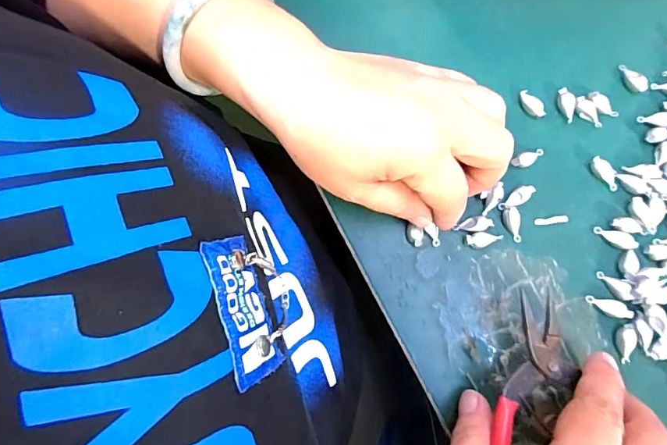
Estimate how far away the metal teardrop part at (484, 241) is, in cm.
25.0
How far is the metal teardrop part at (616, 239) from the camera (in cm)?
24.7
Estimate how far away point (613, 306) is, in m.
0.24
